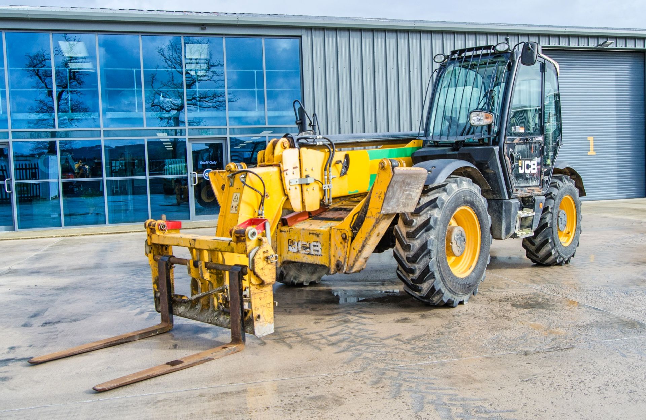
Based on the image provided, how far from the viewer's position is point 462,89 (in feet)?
25.1

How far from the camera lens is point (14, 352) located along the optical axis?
5305mm

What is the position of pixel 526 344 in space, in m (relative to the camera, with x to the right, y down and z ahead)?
(1.69, 1.12, 4.98)

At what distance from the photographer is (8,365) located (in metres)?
4.96

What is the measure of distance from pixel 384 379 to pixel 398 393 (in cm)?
27

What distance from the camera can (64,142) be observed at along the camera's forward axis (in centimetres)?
1586

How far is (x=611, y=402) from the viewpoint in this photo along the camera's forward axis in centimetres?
382

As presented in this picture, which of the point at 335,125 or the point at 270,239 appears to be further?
the point at 335,125

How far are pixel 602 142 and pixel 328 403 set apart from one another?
63.8 feet

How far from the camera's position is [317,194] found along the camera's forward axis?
6480 millimetres

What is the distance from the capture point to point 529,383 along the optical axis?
4.16 metres

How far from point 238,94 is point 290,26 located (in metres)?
2.46

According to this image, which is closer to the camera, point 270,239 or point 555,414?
point 555,414

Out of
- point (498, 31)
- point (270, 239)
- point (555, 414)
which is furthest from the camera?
point (498, 31)

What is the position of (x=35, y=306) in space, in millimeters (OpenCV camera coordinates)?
(-3399, 1143, 7105)

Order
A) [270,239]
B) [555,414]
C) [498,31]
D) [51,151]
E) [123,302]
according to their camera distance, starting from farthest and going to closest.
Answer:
1. [498,31]
2. [51,151]
3. [123,302]
4. [270,239]
5. [555,414]

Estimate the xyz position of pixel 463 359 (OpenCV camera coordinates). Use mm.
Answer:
(1088, 1162, 4660)

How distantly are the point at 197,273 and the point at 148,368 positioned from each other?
100 centimetres

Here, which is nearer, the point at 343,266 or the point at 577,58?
the point at 343,266

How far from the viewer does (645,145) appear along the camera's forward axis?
20984 mm

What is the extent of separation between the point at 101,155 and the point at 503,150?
12030 millimetres

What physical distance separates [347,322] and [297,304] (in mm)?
997

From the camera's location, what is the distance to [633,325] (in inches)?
215
